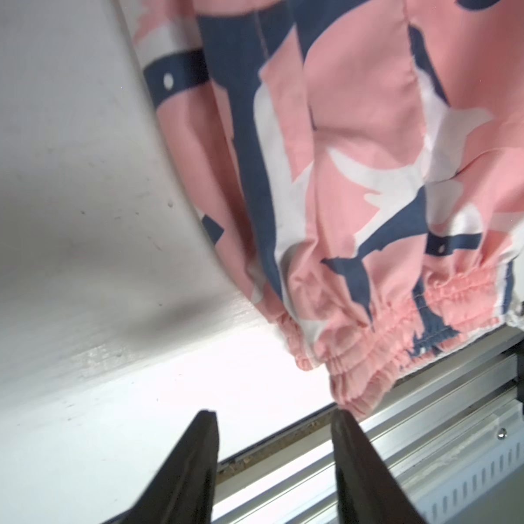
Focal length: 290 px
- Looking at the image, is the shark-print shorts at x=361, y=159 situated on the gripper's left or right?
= right
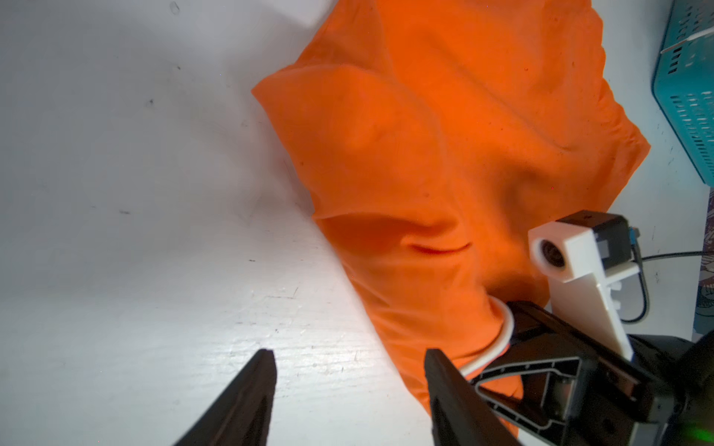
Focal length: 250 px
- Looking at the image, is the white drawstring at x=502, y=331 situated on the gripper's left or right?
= right
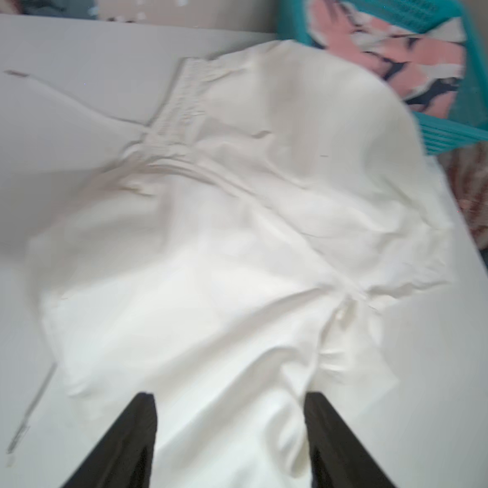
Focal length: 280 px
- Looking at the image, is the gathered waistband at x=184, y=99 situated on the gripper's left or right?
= left
